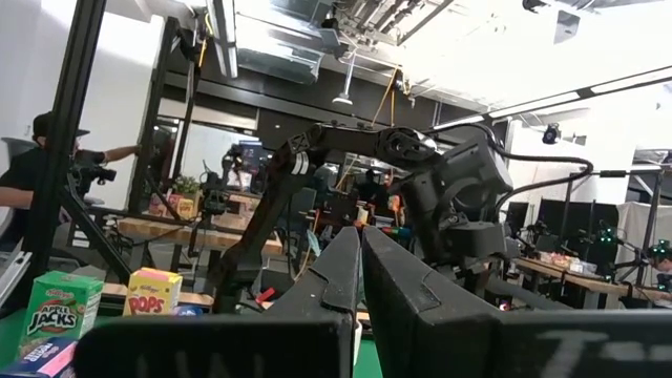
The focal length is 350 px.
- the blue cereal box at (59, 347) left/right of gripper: left
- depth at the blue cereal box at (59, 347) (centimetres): 32.6
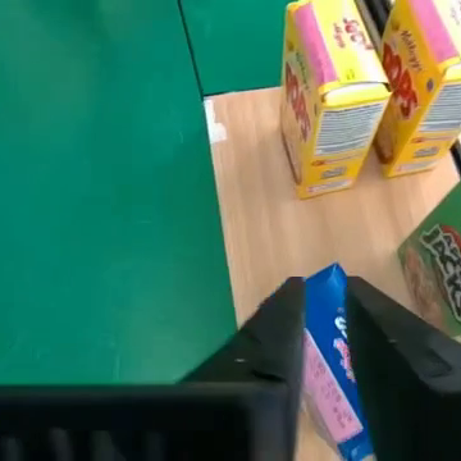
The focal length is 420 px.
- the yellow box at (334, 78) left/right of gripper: right
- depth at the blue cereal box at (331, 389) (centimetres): 16.2
